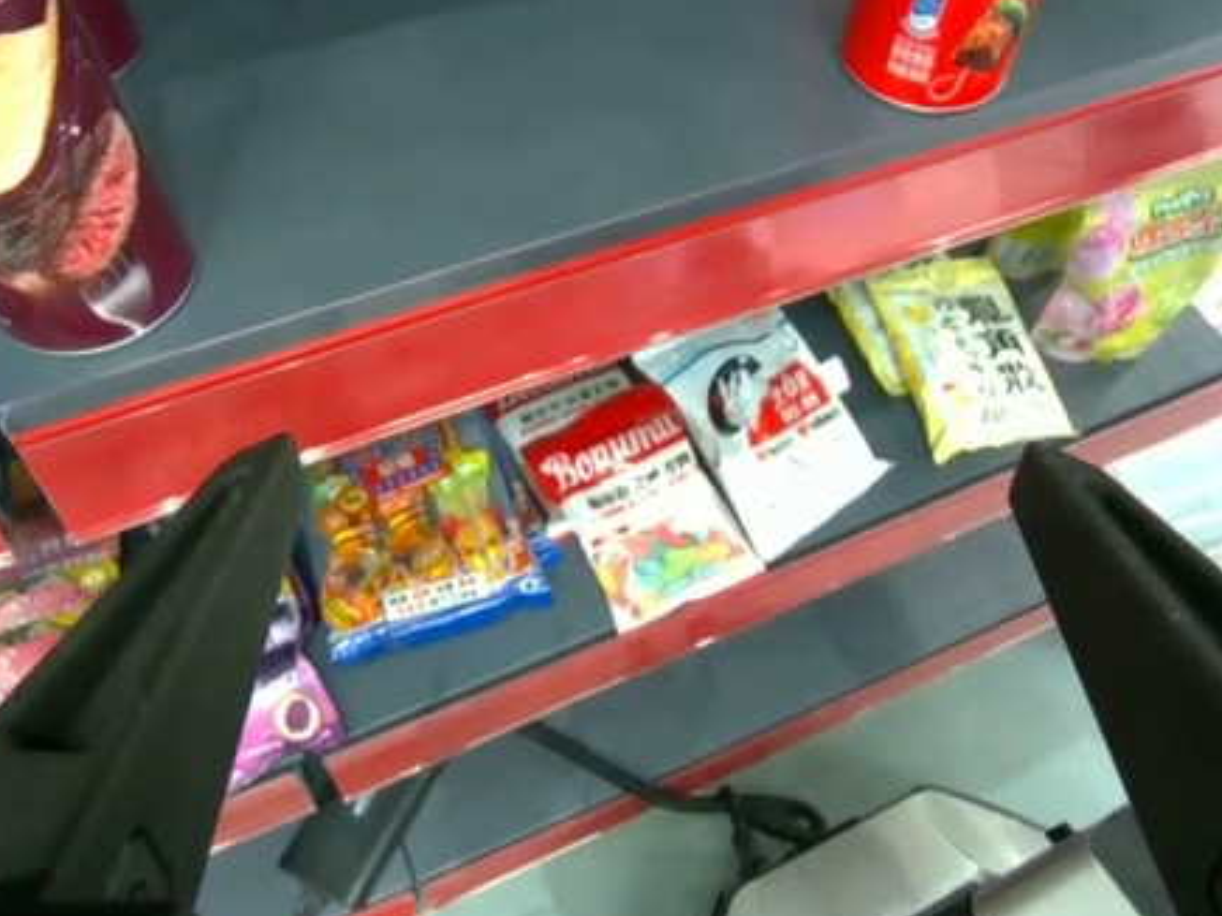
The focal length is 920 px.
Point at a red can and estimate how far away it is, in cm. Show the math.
Pixel: (928, 37)
Opposite edges: (844, 51), (1015, 51)
Size in the image = 1015 - 844 = 171 px
Real size ≈ 6.2 cm
Distance = focal length · real size / size in the image = 920 · 6.2 / 171 = 33.4 cm
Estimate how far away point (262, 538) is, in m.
0.113
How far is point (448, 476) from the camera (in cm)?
70.3
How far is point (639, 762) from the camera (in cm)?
105.9
